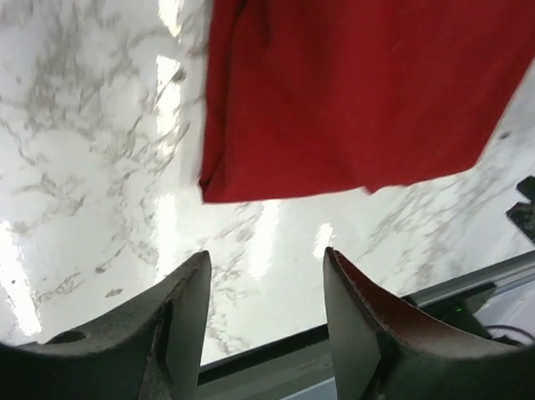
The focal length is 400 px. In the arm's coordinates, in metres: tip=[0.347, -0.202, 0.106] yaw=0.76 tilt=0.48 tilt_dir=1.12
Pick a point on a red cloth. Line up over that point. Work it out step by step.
Red cloth: at (362, 72)
Spot straight below the gripper: (190, 141)
Gap right in the image: about 0.075 m
Gap up in the image: about 0.037 m
Image right, in the arm's axes = (cos(yaw), sin(yaw)) = (cos(0.76), sin(0.76)) = (0.725, 0.689)
Image up, in the arm's axes = (-sin(yaw), cos(yaw)) = (-0.689, 0.725)
Move = gap right * image right + gap up * image up = 0.075 * (0.725, 0.689) + 0.037 * (-0.689, 0.725) = (0.029, 0.078) m
New position = tip + move = (0.347, -0.202) + (0.029, 0.078) = (0.376, -0.124) m
Length of the move = sqrt(0.029^2 + 0.078^2) = 0.083 m
Lined up to begin with (within 0.02 m)? 0.083 >= 0.02, so no
